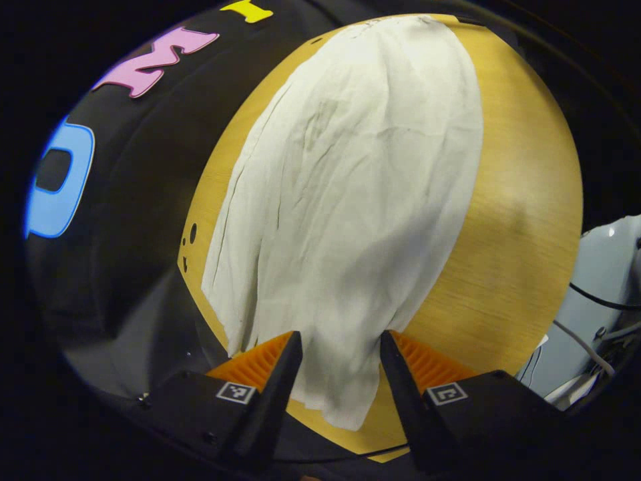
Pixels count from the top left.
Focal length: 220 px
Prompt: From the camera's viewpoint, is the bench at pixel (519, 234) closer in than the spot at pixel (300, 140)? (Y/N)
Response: Y

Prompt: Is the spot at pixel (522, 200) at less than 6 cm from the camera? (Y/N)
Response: N

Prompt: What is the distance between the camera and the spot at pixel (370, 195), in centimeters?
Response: It's about 16.7 cm away.

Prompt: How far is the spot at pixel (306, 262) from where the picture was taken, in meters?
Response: 0.200 m, roughly.

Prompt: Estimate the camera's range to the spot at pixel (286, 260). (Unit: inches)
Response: Close to 8.4 in.

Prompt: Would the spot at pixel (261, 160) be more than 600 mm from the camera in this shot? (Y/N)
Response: N

